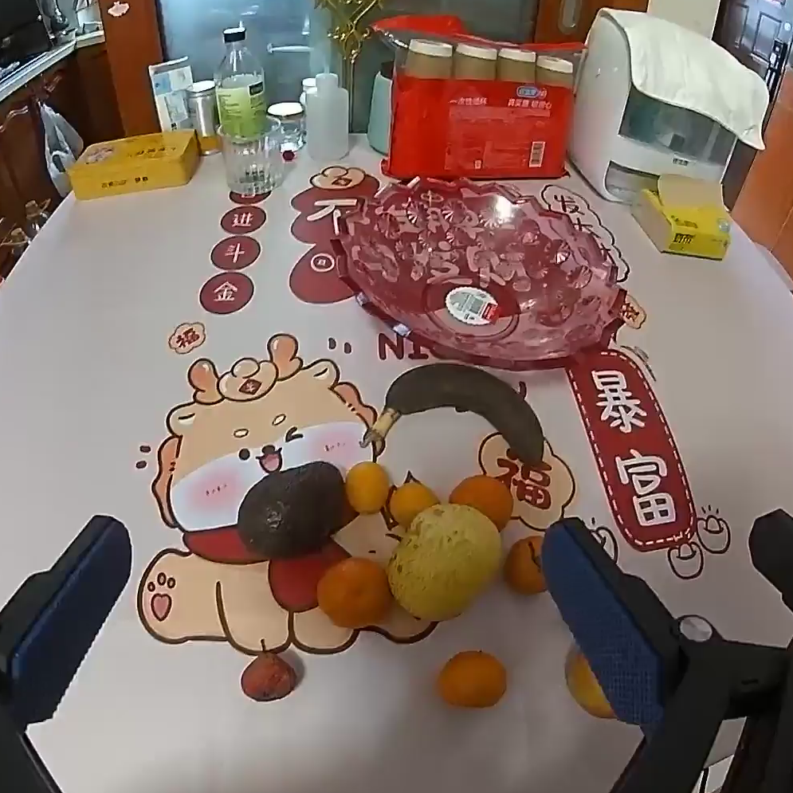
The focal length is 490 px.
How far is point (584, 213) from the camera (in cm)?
59.7
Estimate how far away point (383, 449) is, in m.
0.373
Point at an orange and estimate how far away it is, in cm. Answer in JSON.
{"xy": [353, 592], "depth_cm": 27.3}
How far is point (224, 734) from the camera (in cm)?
24.4
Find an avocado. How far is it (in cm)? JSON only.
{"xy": [291, 512], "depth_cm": 29.3}
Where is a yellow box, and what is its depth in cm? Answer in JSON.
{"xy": [154, 160], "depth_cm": 59.9}
